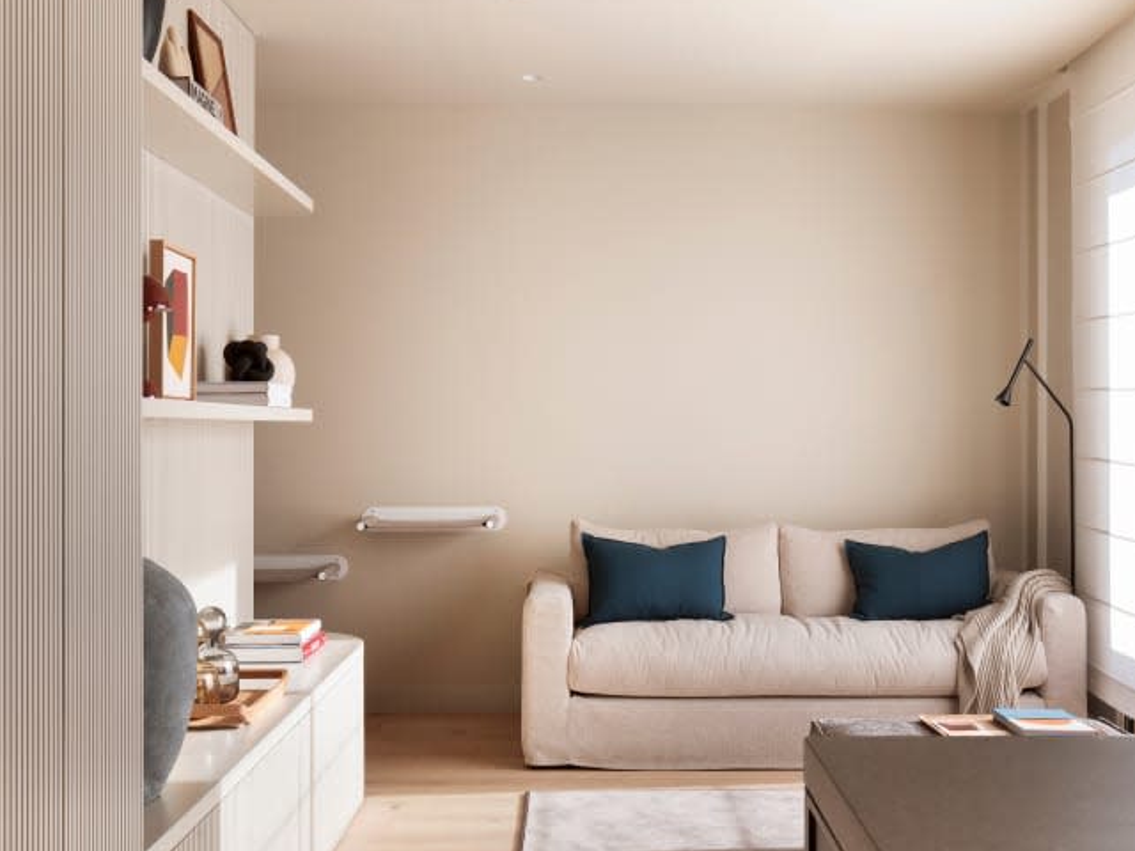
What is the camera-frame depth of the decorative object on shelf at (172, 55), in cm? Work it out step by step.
Edges: (168, 24), (175, 80)
Real span parallel to the image plane ≈ 15.1 cm
Apparent span = √((175 - 168)² + (80 - 24)²) = 56 px
Focal length ≈ 1170 px
Depth = focal length × real span / apparent span = 1170 × 15.1 / 56 = 315.5 cm
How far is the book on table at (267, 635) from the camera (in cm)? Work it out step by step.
Edges: (225, 634), (322, 631)
Real span parallel to the image plane ≈ 28.6 cm
Apparent span = √((322 - 225)² + (634 - 631)²) = 97 px
Depth = focal length × real span / apparent span = 1170 × 28.6 / 97 = 345.0 cm
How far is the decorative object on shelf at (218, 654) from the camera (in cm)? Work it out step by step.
Edges: (218, 607), (218, 704)
Real span parallel to the image plane ≈ 24.5 cm
Apparent span = 704 - 607 = 97 px
Depth = focal length × real span / apparent span = 1170 × 24.5 / 97 = 295.5 cm
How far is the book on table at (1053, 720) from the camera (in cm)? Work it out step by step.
Edges: (994, 720), (1094, 722)
Real span parallel to the image plane ≈ 28.0 cm
Apparent span = √((1094 - 994)² + (722 - 720)²) = 100 px
Depth = focal length × real span / apparent span = 1170 × 28.0 / 100 = 327.6 cm
